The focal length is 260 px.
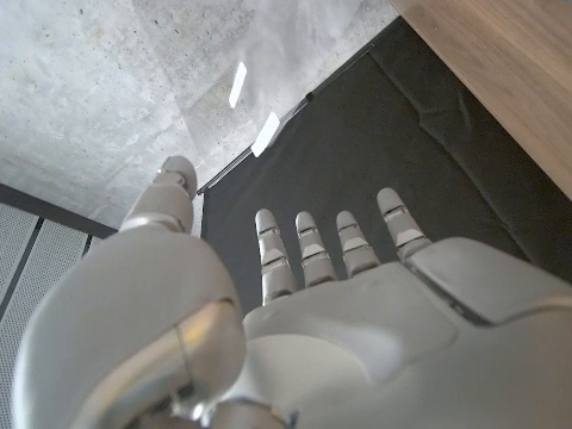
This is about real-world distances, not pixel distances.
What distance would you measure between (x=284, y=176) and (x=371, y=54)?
44.5 centimetres

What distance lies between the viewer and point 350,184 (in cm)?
65.9

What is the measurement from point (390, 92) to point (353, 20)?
0.988ft

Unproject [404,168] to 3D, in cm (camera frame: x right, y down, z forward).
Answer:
(26.2, -9.3, 59.1)

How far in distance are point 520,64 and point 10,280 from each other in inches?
61.89

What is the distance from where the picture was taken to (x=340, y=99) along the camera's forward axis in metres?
0.836

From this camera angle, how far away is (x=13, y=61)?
77.9cm

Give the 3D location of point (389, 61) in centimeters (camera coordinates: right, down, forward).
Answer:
(29.5, -40.2, 77.3)

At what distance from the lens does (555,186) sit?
1.417 feet

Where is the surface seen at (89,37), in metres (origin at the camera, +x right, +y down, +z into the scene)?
(-0.565, -0.468, 0.772)

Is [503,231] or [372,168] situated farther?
[372,168]

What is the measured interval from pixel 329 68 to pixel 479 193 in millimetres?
666

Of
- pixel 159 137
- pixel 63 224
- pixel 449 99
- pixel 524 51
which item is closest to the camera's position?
pixel 524 51

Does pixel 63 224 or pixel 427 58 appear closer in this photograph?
pixel 427 58

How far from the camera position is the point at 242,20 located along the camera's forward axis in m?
0.816

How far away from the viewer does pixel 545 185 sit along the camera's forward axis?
439mm

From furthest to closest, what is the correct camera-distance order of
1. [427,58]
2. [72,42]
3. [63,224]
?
[63,224] → [72,42] → [427,58]

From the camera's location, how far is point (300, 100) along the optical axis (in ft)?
3.306

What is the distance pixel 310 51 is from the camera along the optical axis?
903mm

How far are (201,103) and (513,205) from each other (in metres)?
0.935

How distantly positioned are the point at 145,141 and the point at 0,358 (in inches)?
33.55

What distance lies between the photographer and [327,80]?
3.038ft

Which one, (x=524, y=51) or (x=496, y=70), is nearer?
(x=524, y=51)
